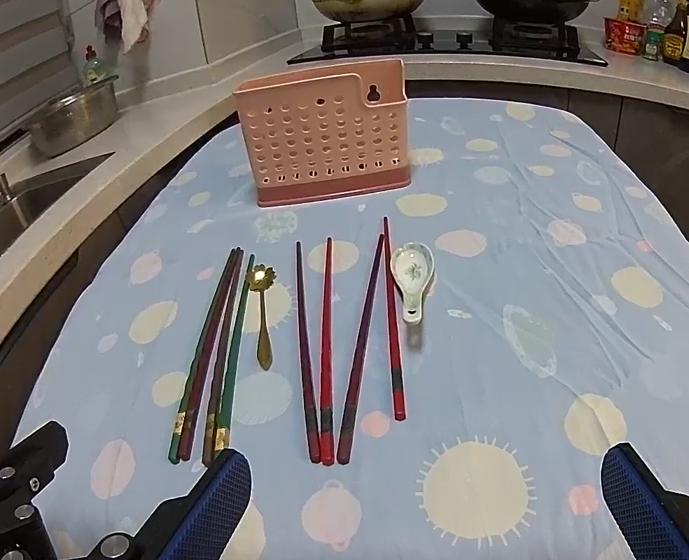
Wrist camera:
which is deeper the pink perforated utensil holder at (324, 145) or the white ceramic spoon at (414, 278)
pink perforated utensil holder
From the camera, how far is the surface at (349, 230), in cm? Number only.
44.4
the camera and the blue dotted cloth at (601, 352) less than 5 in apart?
No.
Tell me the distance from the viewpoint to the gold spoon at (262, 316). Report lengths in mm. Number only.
365
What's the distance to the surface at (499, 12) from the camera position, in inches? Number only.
36.4
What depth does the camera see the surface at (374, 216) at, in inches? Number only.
18.1
